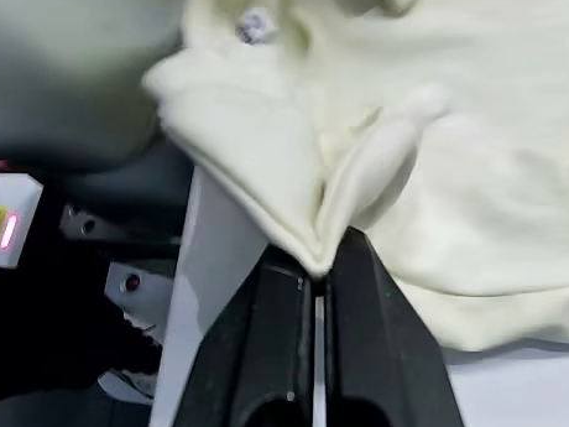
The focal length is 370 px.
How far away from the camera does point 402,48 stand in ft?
0.531

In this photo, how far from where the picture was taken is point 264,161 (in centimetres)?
8.6

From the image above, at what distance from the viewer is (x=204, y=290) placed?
156 mm

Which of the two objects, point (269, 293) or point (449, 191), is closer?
point (269, 293)

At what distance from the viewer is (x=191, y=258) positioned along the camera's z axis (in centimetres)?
15.7

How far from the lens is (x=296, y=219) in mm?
77

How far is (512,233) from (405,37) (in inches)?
3.84

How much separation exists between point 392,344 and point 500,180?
99mm

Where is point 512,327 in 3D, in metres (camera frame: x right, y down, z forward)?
(0.075, 0.038, 0.118)

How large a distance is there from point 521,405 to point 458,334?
3.8 cm

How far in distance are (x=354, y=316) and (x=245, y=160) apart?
0.041 meters

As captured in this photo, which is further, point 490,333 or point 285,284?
point 490,333

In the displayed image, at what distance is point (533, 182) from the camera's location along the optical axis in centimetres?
13.1

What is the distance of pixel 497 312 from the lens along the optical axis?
0.393 feet

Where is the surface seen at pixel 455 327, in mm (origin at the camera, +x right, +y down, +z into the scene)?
(56, 37, 118)

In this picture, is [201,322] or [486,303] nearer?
[486,303]

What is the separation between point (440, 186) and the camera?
0.430ft
